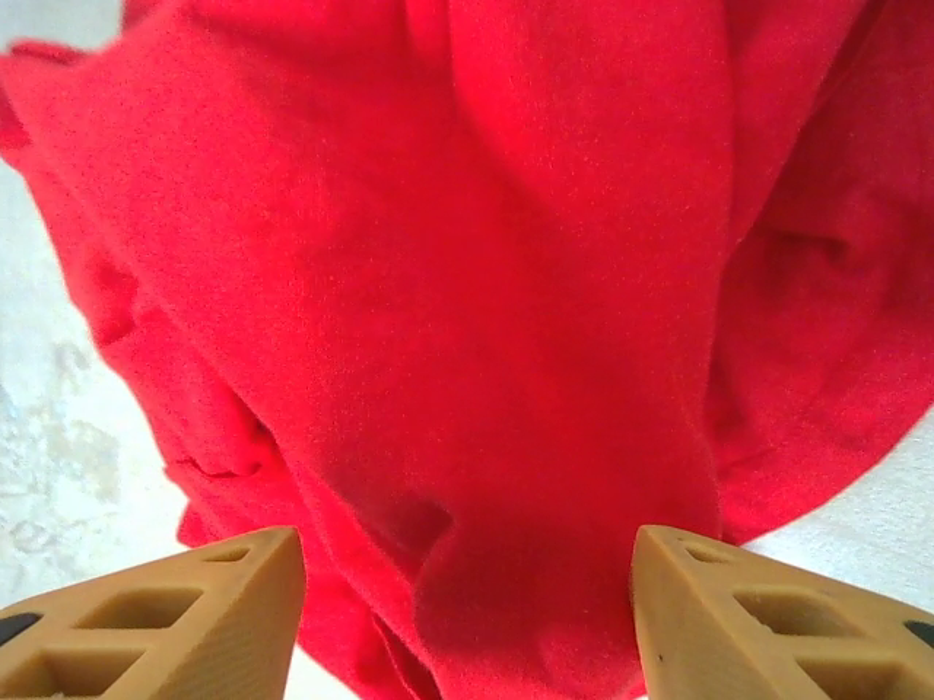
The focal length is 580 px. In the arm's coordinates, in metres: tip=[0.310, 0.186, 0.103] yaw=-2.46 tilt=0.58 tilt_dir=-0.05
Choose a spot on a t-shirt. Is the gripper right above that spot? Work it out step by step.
T-shirt: at (438, 264)
Going straight down, the gripper lands at: (493, 530)
Offset right in the image ≈ -0.014 m
Offset up in the image ≈ 0.048 m
Image right, in the arm's axes = (cos(yaw), sin(yaw)) = (cos(-2.46), sin(-2.46)) = (-0.777, -0.630)
Image up, in the arm's axes = (-sin(yaw), cos(yaw)) = (0.630, -0.777)
Move = offset right * image right + offset up * image up = -0.014 * (-0.777, -0.630) + 0.048 * (0.630, -0.777) = (0.041, -0.028) m
Target = tip + move = (0.310, 0.186) + (0.041, -0.028) = (0.351, 0.158) m
Length of the move = sqrt(0.041^2 + (-0.028)^2) = 0.050 m
Lined up (within 0.02 m)? 0.050 >= 0.02, so no
